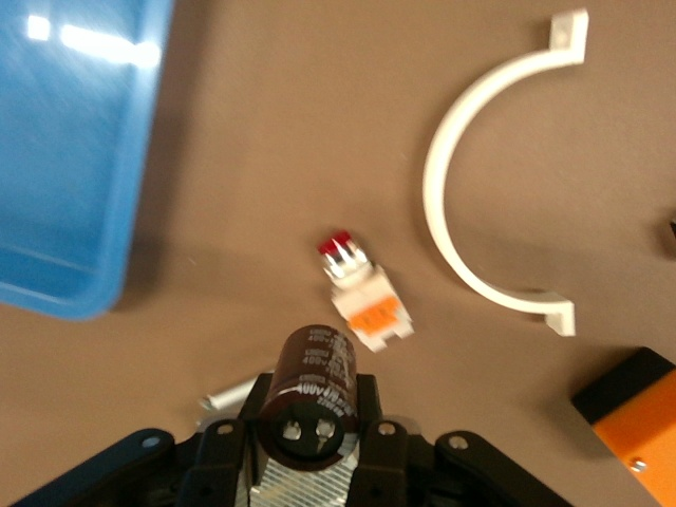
<question>What's the spatial distance between the surface at (x=519, y=245) and the surface at (x=334, y=321)? Report lengths in mm.</question>
<answer>138</answer>
<question>Please tell me whether the surface at (x=519, y=245) or the surface at (x=57, y=466) is farther from the camera.</question>
<answer>surface at (x=57, y=466)</answer>
<question>From this vantage point, how far off is the surface at (x=540, y=259)? Report lengths in mm.</question>
<answer>281</answer>
<question>closer one? the surface at (x=542, y=185) / the surface at (x=476, y=388)</question>
<answer>surface at (x=542, y=185)</answer>
<question>Quick one: depth of the surface at (x=468, y=137)? Report lengths in mm.</question>
<answer>258</answer>
